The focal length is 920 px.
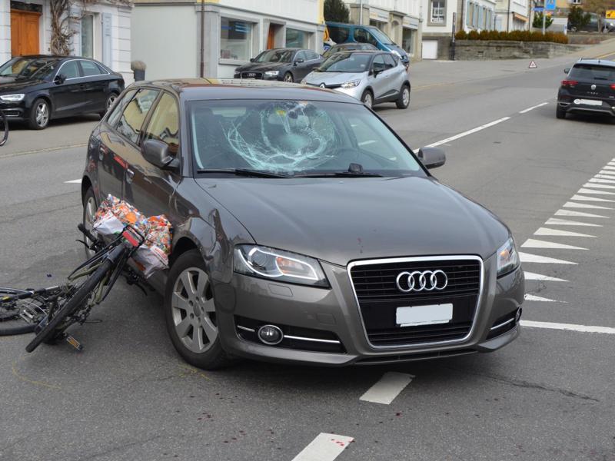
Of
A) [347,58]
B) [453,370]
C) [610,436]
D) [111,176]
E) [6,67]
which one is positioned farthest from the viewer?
[347,58]

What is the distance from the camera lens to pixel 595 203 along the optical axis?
1221 centimetres

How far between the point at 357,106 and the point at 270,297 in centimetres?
264

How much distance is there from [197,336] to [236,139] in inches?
60.7

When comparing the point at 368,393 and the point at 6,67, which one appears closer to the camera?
the point at 368,393

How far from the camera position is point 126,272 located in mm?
6067

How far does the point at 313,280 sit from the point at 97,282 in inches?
54.5

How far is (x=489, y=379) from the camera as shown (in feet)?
16.9

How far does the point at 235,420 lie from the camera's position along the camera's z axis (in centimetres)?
442

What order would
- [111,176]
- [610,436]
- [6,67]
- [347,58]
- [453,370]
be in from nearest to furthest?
[610,436] → [453,370] → [111,176] → [6,67] → [347,58]

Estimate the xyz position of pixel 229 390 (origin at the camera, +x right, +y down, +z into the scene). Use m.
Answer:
(-0.41, 0.84, 4.81)

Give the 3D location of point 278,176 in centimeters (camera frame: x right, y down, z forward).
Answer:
(-18, -34, 576)

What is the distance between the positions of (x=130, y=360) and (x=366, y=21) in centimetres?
5148

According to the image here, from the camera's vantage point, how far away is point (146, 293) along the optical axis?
242 inches

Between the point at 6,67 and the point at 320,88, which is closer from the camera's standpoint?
the point at 320,88

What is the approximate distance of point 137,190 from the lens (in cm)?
623

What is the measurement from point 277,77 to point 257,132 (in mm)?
23551

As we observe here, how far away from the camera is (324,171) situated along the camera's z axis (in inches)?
234

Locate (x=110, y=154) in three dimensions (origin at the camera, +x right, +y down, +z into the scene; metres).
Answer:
(-1.51, -0.58, 7.05)

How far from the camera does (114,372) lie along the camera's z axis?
5.07 metres

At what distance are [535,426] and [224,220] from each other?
6.26ft

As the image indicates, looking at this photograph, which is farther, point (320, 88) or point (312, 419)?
point (320, 88)

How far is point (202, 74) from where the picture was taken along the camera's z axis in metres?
34.2
